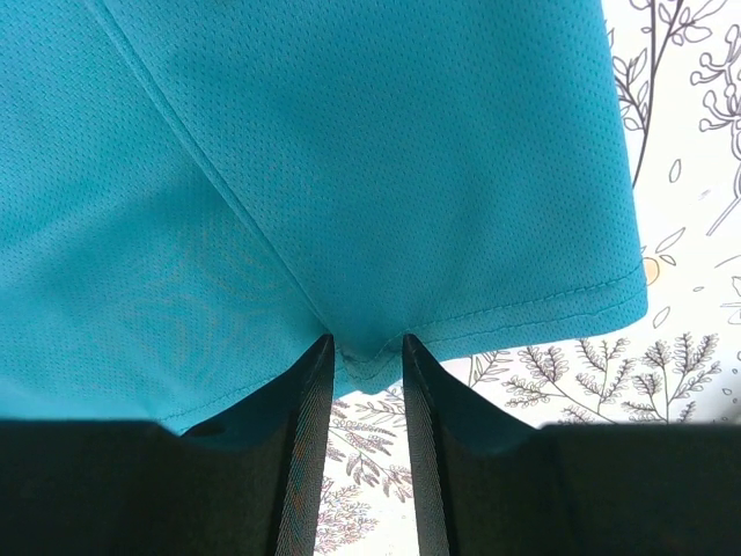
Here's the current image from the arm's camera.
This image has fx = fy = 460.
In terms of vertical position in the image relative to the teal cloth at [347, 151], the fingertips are further down.
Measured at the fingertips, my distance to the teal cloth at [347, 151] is 6 cm.
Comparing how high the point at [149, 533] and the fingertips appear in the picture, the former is lower.
